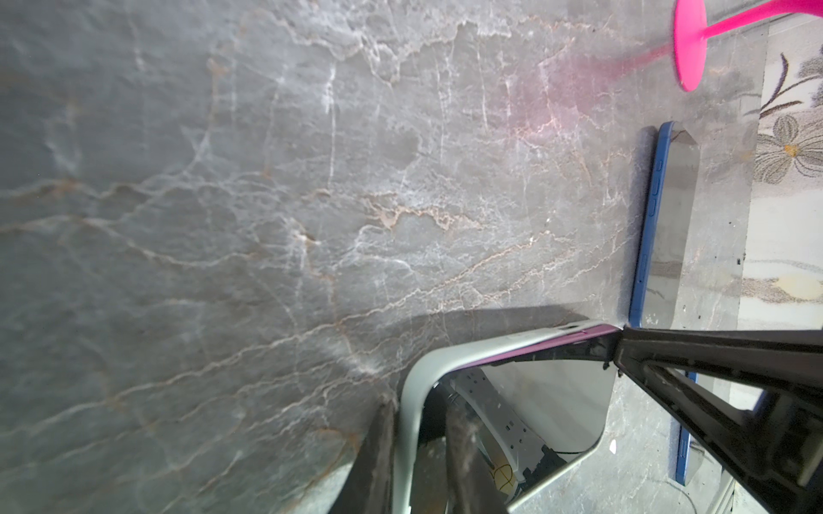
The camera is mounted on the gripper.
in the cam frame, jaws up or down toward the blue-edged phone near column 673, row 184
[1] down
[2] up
2
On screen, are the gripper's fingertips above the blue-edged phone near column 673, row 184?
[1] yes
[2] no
2
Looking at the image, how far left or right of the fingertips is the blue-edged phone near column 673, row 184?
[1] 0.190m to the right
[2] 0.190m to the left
1
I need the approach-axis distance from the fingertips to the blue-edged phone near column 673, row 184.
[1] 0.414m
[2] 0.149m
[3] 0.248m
2
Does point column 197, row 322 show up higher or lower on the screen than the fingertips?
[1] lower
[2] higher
2
